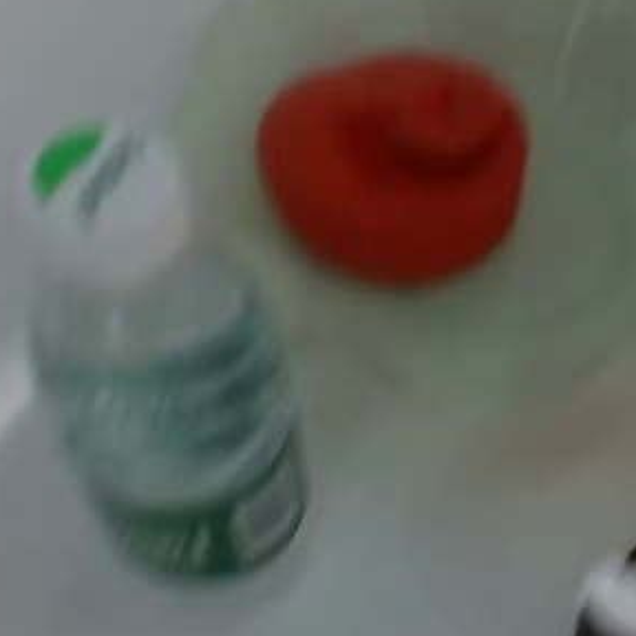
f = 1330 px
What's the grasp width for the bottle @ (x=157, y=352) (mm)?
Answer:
54 mm
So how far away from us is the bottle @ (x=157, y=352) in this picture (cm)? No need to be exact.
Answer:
29 cm
